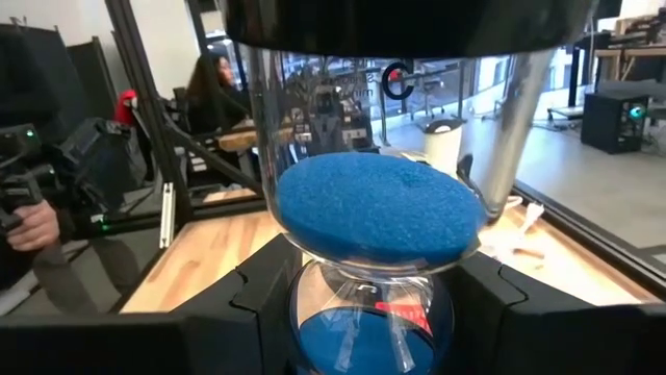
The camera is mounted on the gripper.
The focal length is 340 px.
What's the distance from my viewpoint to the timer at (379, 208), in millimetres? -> 63 millimetres
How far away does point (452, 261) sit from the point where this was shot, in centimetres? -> 7.0 centimetres
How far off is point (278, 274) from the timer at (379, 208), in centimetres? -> 2.6 centimetres
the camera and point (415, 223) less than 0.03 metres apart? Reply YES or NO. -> NO
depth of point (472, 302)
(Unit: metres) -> 0.070 metres
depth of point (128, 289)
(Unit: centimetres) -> 58.3 centimetres
